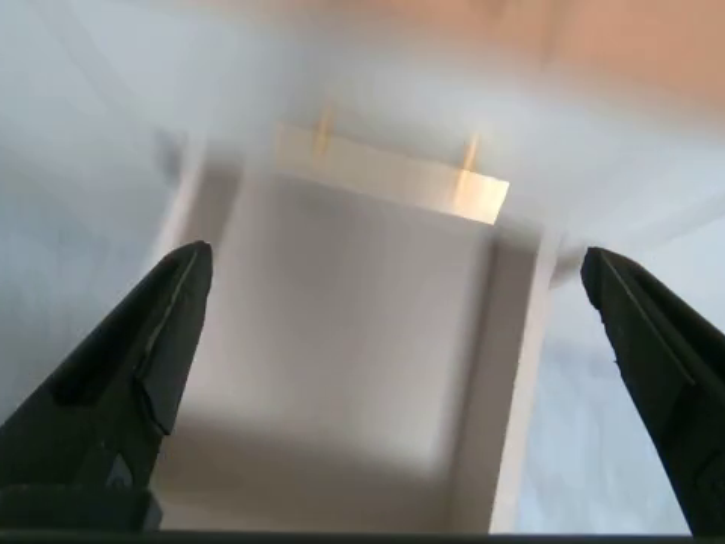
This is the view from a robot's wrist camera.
What's the camera's distance to the point at [206, 411]? Answer: Maybe 54 cm.
the depth at the point at [419, 32]? Answer: 20 cm from the camera.
Checking: how far is the drawer @ [352, 348] from my camera right now? Answer: Somewhere near 58 cm.
Please give distance of the point at [604, 94] from the drawer @ [352, 348]. Answer: approx 42 cm
Depth to the point at [604, 94], please. Answer: That's 21 cm.
For the point at [447, 58] and the point at [367, 505], whose distance to the camera is larger? Answer: The point at [367, 505], it's more distant.
Distance, the point at [367, 505] to the point at [419, 32]? Answer: About 49 cm, straight-line.
